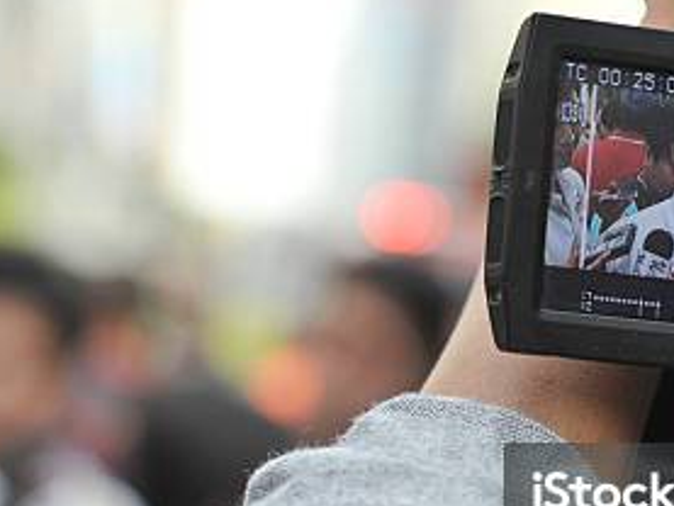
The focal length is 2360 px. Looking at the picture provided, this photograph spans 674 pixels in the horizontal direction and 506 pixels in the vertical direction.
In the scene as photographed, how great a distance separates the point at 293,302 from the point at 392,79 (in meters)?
8.83

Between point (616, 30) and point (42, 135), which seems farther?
point (42, 135)

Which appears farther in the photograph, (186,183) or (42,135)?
(186,183)

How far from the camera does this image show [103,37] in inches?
1324

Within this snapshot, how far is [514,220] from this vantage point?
1.27 metres

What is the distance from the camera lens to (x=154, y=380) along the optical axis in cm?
658

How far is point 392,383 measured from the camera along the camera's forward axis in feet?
13.7

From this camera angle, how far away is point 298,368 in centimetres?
657

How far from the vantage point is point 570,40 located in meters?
1.28

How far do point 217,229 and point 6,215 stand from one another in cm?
1300

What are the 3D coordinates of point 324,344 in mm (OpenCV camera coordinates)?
(-22, 166, 4294)

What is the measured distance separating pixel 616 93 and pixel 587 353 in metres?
0.14

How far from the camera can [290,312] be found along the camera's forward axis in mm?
24598

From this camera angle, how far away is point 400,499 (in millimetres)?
1196

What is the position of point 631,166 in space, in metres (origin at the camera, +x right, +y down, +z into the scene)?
(0.16, -0.05, 1.29)

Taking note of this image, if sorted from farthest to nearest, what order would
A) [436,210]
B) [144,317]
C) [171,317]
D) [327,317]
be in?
[436,210] > [171,317] > [144,317] > [327,317]

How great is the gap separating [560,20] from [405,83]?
31764 mm

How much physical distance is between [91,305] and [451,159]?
886 inches

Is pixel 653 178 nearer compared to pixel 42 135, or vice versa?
pixel 653 178

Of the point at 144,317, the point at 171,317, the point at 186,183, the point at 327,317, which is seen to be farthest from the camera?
the point at 186,183

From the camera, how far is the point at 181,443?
473cm

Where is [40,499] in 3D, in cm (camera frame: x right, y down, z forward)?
(-56, 46, 442)

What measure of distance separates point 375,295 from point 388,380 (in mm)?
199
